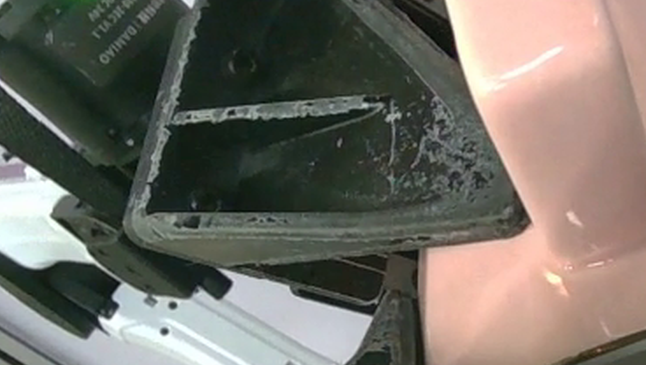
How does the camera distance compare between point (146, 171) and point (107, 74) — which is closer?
point (146, 171)

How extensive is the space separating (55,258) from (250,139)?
38.3 cm

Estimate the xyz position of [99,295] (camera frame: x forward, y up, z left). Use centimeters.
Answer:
(53.6, -7.6, 14.5)

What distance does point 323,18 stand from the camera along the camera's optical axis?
0.152 m

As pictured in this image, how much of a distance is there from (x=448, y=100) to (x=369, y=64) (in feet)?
0.080

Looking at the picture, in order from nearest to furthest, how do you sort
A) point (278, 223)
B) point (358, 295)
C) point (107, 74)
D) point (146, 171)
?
point (278, 223) → point (146, 171) → point (358, 295) → point (107, 74)

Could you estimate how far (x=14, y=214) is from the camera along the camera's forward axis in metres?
0.452

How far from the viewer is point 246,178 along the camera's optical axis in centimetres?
14.9

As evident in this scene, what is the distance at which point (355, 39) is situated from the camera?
0.140m

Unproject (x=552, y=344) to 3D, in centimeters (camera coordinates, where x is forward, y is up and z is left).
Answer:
(8.0, -1.8, -2.5)

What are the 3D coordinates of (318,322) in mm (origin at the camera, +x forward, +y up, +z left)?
(819, -150, 2)

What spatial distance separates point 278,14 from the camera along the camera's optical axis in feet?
0.545

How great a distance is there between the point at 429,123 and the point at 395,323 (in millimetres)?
34

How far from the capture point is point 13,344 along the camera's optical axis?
0.789 m

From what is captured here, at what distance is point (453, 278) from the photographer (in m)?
0.105

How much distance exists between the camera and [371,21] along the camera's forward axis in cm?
13.1

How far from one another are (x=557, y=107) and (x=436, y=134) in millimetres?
42

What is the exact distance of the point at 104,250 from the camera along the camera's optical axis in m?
0.319

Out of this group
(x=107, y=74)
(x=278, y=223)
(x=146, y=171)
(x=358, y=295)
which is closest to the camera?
(x=278, y=223)
